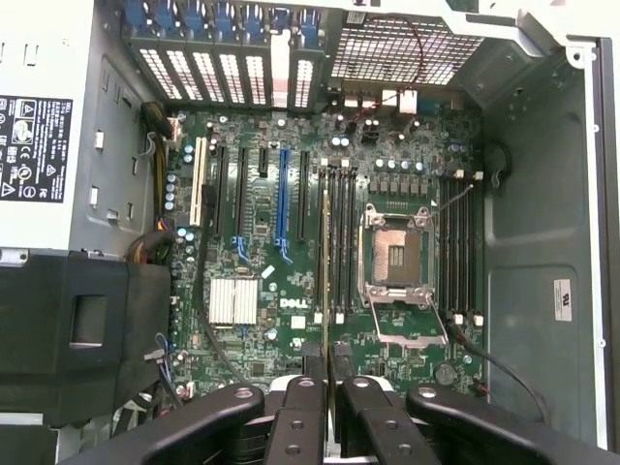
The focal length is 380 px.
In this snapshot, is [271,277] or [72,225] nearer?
[72,225]

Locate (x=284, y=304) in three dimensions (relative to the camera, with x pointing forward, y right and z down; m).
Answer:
(0.370, -0.024, 0.065)

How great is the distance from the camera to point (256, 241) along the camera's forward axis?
0.375 meters

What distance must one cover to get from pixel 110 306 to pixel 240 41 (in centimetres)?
20.7

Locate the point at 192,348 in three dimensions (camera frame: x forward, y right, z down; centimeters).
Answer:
(36.1, -11.0, 10.5)

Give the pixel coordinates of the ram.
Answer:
(324, 253)

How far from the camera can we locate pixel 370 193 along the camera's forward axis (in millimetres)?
386

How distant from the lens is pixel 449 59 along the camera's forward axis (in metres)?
0.322

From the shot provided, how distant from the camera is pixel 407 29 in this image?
0.937 ft

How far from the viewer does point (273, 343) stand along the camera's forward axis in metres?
0.366

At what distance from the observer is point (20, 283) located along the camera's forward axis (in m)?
0.216

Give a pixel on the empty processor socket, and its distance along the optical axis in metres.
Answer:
(396, 257), 0.380 metres

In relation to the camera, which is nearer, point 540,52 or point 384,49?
point 540,52

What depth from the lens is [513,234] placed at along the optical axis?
347mm

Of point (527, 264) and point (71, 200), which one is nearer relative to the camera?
point (71, 200)

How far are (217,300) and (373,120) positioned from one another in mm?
240

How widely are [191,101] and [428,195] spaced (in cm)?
25.6

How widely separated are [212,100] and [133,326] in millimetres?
227

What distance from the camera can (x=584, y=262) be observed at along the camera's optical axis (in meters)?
0.255
